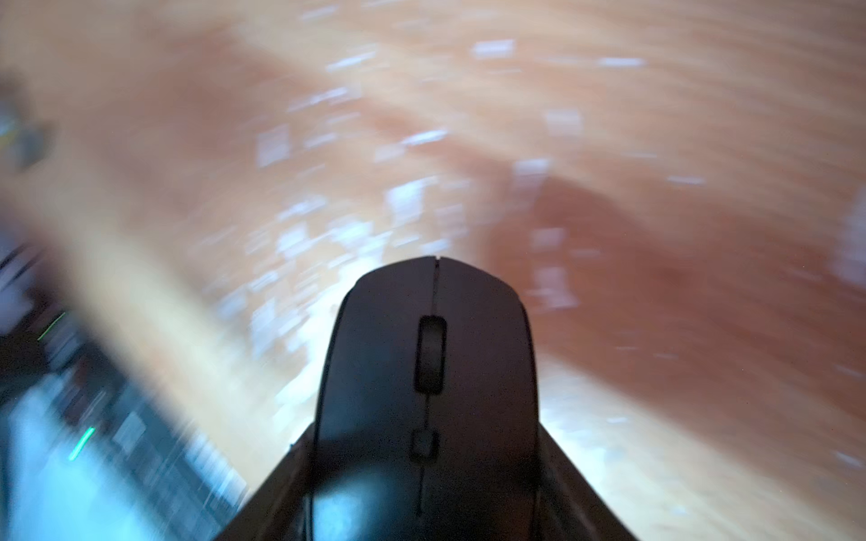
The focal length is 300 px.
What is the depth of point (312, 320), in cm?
19.0
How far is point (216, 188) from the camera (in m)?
0.218
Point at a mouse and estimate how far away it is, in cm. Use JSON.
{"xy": [425, 457], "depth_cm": 6.9}
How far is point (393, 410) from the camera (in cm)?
7.3
